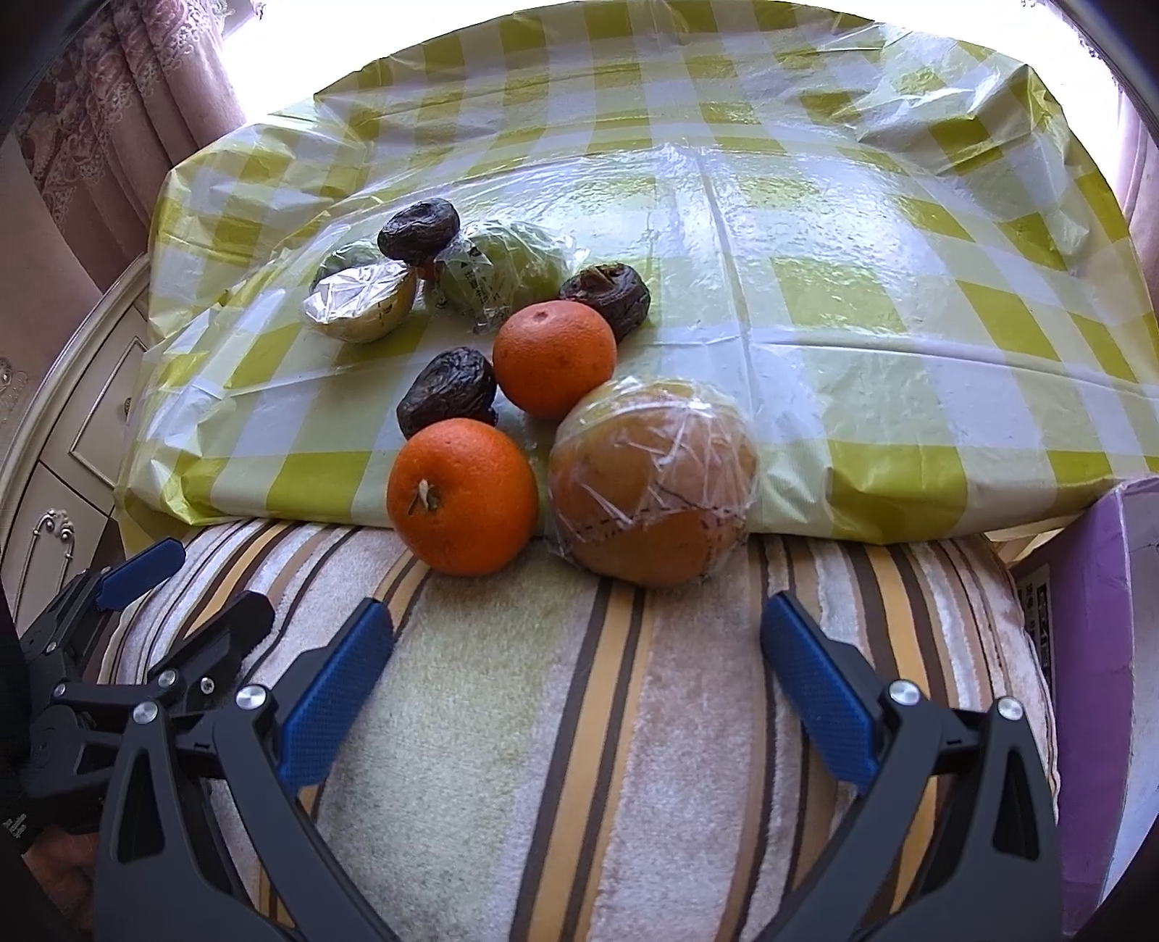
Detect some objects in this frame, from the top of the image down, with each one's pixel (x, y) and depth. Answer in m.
- dark dried fruit: [415, 235], 0.173 m
- plastic-wrapped green vegetable: [363, 252], 0.218 m
- plastic-wrapped green vegetable: [493, 269], 0.171 m
- dark dried fruit: [616, 291], 0.158 m
- foil-wrapped yellow fruit: [362, 304], 0.178 m
- dark dried fruit: [460, 382], 0.139 m
- foil-wrapped yellow fruit: [651, 484], 0.105 m
- striped cushion: [546, 748], 0.088 m

